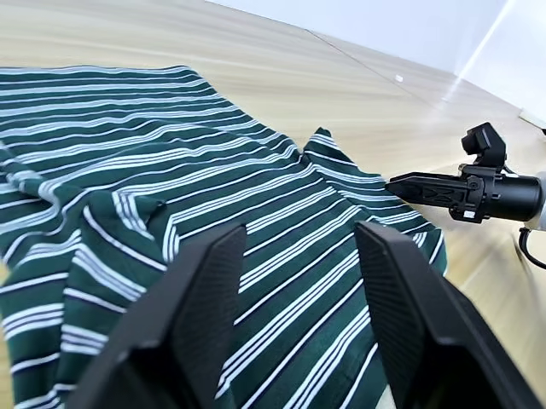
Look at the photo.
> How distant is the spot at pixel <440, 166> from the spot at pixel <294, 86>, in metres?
Roughly 0.272 metres in a straight line.
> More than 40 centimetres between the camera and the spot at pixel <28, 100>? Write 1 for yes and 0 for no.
0
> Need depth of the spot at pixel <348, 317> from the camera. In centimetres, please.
Depth: 17.8 centimetres.
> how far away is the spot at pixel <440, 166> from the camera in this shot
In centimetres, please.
Looks like 41.2 centimetres.
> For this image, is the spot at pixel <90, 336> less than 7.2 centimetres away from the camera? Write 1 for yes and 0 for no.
0
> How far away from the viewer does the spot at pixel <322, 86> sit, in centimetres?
Around 48.1 centimetres.
